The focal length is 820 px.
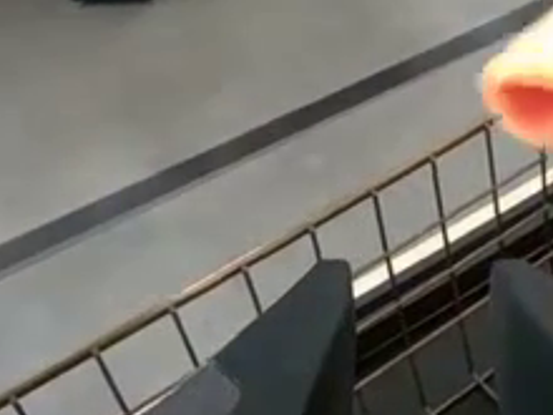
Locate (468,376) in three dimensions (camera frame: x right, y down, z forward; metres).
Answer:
(0.091, 0.079, 0.384)

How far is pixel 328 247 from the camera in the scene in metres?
1.55

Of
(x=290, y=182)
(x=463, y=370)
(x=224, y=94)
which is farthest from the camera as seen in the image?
(x=224, y=94)

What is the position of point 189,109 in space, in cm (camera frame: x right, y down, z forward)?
(-19.8, -22.9, 190.5)

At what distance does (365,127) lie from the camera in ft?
5.81

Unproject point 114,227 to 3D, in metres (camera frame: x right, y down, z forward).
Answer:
(-0.321, 0.038, 1.674)

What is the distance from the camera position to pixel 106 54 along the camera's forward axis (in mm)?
2115

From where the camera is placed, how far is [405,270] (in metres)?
0.41

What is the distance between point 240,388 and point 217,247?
152.9 cm

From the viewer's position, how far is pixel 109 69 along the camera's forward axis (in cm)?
206.8

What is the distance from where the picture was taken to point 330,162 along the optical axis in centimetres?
171.0

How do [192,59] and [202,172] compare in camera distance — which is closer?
[202,172]

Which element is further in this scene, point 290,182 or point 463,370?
point 290,182

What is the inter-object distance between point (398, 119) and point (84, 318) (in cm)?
76.7

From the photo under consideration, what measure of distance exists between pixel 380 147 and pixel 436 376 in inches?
53.36

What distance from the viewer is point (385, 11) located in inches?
81.26

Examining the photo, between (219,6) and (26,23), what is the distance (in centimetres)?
53.9

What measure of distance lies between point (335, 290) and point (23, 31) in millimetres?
2318

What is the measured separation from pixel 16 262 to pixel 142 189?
283 mm

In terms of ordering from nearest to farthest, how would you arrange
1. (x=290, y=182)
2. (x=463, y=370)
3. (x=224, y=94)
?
(x=463, y=370) → (x=290, y=182) → (x=224, y=94)

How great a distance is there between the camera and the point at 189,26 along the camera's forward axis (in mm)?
2144

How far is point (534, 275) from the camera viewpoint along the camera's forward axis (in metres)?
0.10
